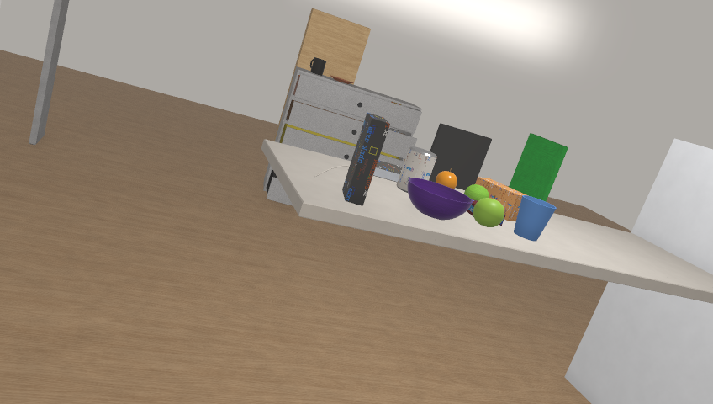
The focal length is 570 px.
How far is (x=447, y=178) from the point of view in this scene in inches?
62.92

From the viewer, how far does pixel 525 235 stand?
136.6cm

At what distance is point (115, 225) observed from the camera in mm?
2188

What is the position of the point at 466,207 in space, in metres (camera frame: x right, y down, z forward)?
(0.240, 0.012, 1.248)

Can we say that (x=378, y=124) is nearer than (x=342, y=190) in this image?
Yes

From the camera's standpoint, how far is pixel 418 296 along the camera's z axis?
2.483 m

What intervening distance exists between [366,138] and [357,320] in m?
1.091

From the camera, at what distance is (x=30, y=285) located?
162.0 cm

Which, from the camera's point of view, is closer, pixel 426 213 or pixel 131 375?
pixel 426 213

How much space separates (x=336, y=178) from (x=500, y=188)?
469mm

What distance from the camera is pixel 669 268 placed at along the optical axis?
1.589m

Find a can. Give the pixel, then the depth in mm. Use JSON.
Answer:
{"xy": [416, 167], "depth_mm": 1424}

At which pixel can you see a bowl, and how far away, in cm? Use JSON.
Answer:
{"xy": [435, 202], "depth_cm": 122.3}

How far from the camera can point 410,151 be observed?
4.705 feet

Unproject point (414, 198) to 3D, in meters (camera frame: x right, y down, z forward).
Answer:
(0.127, -0.008, 1.257)

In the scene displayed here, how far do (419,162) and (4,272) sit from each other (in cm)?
122.9

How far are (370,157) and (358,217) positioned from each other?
0.128 meters

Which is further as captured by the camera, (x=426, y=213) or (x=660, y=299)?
(x=660, y=299)

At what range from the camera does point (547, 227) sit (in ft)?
5.251

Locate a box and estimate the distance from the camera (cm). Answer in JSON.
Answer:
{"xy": [365, 158], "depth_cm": 114.5}

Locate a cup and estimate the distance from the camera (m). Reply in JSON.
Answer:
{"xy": [532, 217], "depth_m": 1.349}
